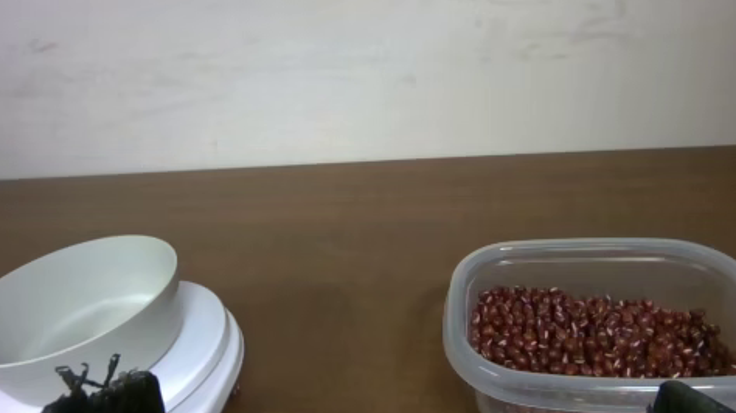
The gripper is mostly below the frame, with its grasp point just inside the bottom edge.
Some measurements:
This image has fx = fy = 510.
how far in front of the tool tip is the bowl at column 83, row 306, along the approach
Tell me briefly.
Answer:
Estimated 21.4cm.
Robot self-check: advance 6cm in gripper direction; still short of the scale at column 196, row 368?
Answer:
yes
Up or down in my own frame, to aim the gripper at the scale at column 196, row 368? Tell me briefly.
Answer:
Move down.
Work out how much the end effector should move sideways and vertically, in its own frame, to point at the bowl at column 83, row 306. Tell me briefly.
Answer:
It's 22.7cm left and 12.7cm down.
